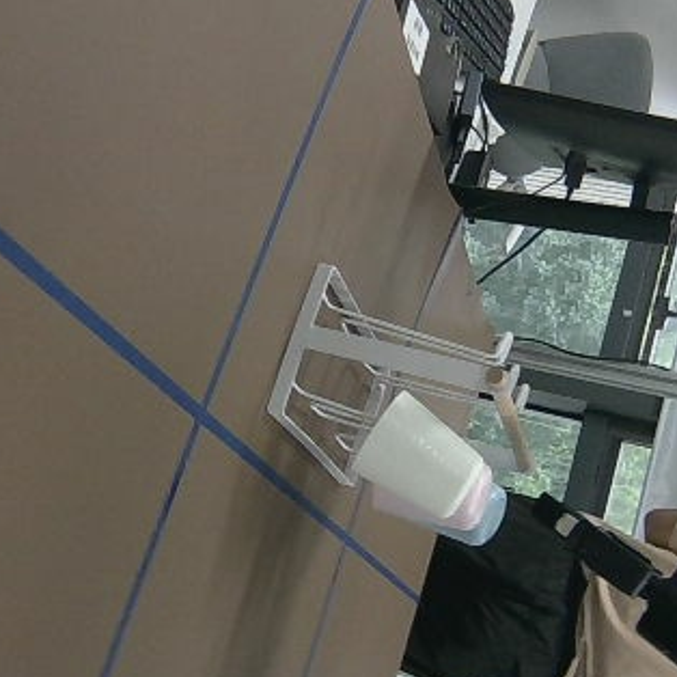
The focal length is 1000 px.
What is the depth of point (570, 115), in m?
1.023
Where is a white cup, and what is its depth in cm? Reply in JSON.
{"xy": [415, 458], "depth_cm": 74.5}
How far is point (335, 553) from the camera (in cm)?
100.6
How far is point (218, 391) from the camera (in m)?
0.697
